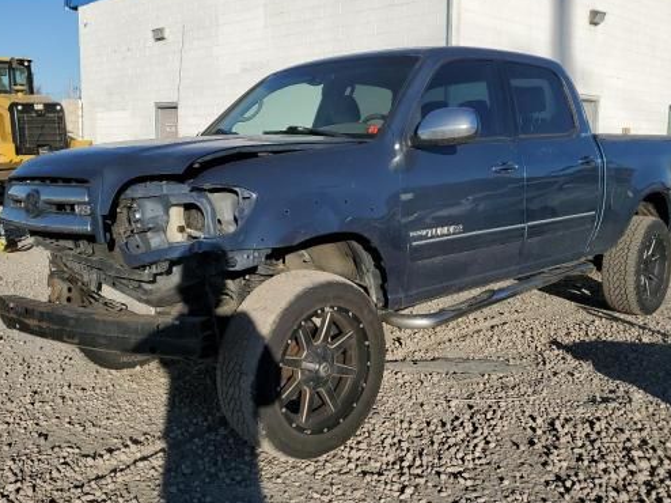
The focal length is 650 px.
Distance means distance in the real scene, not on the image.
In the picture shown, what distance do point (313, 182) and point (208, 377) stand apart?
1.73 meters

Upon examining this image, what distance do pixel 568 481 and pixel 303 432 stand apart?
119 centimetres

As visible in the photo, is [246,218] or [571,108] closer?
[246,218]

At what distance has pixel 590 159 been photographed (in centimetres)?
479

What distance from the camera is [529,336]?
5.03 m

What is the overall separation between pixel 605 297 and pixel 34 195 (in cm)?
447

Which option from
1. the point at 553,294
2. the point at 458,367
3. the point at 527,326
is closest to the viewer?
the point at 458,367

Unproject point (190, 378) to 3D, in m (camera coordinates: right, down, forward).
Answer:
(-0.92, 0.81, 4.19)

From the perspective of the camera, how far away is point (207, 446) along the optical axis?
10.7 feet

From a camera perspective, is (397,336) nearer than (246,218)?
No

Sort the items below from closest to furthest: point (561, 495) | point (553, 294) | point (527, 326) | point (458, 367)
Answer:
point (561, 495)
point (458, 367)
point (527, 326)
point (553, 294)

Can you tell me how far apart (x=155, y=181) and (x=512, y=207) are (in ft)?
7.34

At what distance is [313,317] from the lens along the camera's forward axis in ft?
10.3

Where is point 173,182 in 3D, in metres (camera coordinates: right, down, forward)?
(-0.74, -0.31, 2.99)

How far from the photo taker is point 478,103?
13.7 ft

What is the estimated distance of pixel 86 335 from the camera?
3.06 m

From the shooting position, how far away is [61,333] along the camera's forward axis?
3148mm

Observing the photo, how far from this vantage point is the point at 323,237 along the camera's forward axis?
3284 mm

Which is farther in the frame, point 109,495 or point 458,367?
point 458,367

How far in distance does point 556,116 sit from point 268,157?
2622 mm

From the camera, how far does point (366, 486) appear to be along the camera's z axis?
9.49 feet

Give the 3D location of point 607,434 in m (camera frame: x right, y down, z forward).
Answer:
(1.38, 0.93, 3.34)

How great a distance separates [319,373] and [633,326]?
10.7 feet
